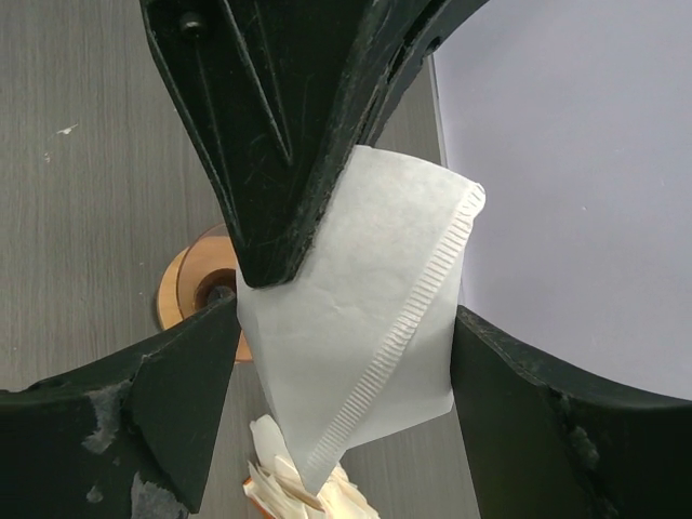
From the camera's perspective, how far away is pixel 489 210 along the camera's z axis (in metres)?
0.760

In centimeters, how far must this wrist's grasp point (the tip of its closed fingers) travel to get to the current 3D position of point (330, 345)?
2.6

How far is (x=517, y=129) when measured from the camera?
714 mm

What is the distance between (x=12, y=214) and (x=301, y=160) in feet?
1.514

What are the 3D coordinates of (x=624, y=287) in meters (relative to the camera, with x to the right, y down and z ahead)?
(0.382, 0.039, 0.580)

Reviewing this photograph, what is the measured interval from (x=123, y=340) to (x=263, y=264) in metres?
0.423

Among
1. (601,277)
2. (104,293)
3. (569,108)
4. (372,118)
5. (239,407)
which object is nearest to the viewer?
(372,118)

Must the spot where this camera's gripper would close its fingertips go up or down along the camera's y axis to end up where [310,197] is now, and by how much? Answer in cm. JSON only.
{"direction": "up", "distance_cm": 3.4}

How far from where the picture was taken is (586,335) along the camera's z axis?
0.620 metres

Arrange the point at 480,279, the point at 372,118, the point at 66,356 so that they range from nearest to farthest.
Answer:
1. the point at 372,118
2. the point at 66,356
3. the point at 480,279

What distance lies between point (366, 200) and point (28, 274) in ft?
1.496

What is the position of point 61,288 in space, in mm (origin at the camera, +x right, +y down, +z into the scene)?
(-302, 31, 442)

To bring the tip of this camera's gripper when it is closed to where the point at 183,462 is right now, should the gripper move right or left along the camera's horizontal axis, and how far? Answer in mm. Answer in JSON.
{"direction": "left", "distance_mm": 36}

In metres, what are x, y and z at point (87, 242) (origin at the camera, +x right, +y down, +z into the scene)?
(-0.287, -0.018, 0.462)

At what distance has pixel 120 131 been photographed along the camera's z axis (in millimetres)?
499

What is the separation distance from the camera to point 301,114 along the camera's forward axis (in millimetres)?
105

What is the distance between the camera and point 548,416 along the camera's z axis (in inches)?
2.85

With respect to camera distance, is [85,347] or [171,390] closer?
[171,390]

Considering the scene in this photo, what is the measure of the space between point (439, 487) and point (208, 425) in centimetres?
67.7

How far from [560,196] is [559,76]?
0.188 meters

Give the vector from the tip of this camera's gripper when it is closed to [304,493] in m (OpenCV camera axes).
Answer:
(-0.043, 0.232, 0.299)

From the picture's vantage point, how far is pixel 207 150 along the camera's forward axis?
0.378 feet

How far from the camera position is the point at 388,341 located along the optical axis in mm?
120

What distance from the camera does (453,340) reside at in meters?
0.134

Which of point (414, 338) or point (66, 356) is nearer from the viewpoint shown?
point (414, 338)

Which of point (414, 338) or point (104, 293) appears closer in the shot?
point (414, 338)

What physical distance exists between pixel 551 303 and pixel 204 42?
674mm
